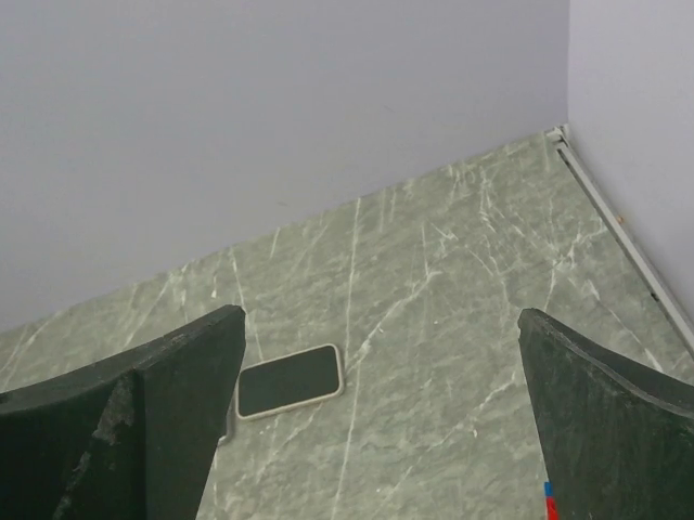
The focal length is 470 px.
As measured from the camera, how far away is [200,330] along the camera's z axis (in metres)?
0.124

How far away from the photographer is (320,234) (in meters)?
0.791

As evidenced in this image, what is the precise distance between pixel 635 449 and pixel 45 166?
0.787 meters

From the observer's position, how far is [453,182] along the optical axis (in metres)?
0.751

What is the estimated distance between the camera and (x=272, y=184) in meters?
0.764

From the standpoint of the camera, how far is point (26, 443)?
69 mm

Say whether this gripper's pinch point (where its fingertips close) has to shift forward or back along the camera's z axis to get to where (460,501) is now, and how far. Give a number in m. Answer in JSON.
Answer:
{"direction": "forward", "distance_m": 0.357}

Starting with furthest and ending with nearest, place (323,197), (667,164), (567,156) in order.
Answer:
(323,197) > (567,156) > (667,164)

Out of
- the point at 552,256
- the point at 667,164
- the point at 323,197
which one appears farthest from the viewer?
the point at 323,197

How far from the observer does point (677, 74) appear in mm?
414

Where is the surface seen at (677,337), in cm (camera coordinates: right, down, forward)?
(38.5, 9.1, 50.8)

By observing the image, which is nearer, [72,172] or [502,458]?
[502,458]

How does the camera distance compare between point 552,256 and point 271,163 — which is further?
point 271,163

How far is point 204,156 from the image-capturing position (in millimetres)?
706

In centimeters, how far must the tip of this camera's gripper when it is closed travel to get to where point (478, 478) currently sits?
44.7

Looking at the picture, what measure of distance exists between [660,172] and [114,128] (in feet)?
2.254

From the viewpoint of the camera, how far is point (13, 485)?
6.7 centimetres

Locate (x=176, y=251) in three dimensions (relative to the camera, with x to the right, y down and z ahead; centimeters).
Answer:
(-29.4, -1.4, 85.2)

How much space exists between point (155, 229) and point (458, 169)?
1.661 feet

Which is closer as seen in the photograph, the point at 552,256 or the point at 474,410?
the point at 474,410

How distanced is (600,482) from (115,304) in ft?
2.986

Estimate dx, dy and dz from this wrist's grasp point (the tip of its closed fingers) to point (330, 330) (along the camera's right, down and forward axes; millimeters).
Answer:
(-33, 84, 535)

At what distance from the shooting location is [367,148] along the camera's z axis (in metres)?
0.732

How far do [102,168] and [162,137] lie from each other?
0.342 feet

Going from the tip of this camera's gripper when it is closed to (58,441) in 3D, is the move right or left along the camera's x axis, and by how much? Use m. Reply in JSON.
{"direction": "left", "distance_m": 0.053}

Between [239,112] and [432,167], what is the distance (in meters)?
0.316

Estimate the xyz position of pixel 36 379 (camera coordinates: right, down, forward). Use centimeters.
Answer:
(-51.6, 20.1, 84.0)
